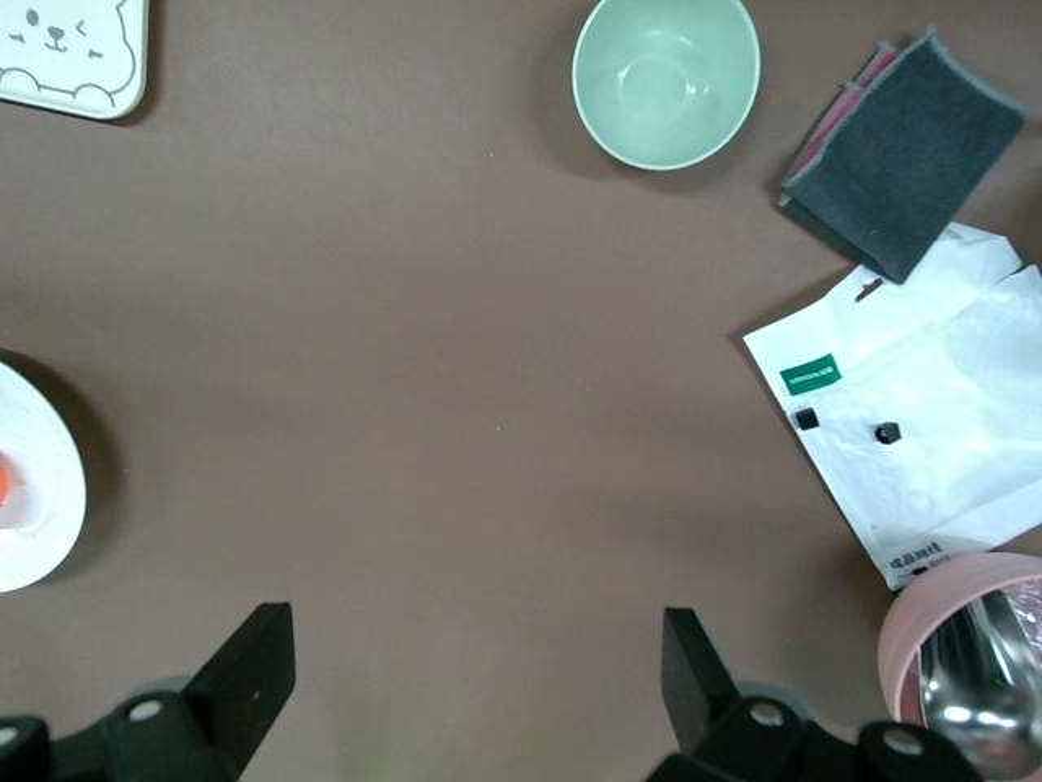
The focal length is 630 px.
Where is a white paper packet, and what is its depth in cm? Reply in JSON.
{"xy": [928, 416], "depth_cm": 50.0}
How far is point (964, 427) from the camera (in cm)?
50.1
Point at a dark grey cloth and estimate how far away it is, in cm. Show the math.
Position in the image: (907, 150)
Opposite edges: (832, 101), (962, 202)
Size in pixels = sqrt((962 - 832)^2 + (202 - 101)^2) = 165 px
Actual size: about 12.0 cm
Depth = focal length * actual size / size in pixels = 630 * 12.0 / 165 = 45.8 cm
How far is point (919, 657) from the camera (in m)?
0.487
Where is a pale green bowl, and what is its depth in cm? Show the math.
Position in the image: (666, 80)
Opposite edges: (572, 85), (757, 85)
Size in pixels = 757 - 572 = 185 px
Actual size: about 12.1 cm
Depth = focal length * actual size / size in pixels = 630 * 12.1 / 185 = 41.2 cm
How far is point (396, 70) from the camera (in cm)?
45.9
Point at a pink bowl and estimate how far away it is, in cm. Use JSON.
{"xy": [910, 628], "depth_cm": 46.7}
